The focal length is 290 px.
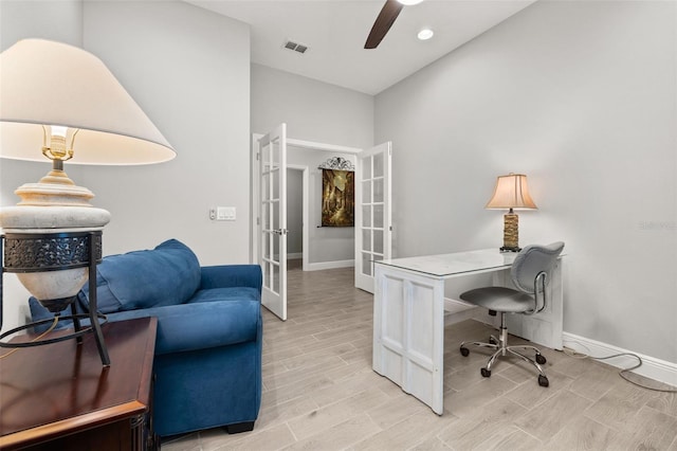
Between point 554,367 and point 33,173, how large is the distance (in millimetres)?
3372

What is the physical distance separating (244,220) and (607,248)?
3052mm

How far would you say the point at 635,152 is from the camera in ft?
6.53

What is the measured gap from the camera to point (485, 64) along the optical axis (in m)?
2.93

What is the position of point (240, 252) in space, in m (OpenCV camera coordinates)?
(-0.99, 0.27, 2.88)

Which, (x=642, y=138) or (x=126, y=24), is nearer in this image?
(x=642, y=138)

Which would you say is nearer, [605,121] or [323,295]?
[605,121]

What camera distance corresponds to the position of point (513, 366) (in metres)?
2.06

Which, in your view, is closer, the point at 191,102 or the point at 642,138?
the point at 642,138

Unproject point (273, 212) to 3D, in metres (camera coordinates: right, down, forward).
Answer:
(-0.73, -0.15, 3.20)

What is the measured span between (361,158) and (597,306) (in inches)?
120

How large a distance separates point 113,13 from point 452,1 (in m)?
2.87

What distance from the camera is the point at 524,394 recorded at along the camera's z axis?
174 centimetres

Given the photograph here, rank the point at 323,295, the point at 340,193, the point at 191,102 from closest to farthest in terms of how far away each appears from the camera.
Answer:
the point at 191,102 < the point at 323,295 < the point at 340,193

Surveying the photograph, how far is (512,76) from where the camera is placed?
2699 mm

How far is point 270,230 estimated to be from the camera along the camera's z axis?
328 cm

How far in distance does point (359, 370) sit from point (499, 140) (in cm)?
248

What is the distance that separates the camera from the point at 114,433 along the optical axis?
63 cm

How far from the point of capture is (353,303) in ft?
11.6

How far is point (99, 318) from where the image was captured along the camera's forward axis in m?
0.97

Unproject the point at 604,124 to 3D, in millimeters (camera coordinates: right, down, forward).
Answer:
(1979, -751, 2125)

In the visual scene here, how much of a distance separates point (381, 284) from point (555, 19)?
2.64 m

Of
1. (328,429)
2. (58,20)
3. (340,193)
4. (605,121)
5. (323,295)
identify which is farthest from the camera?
(340,193)
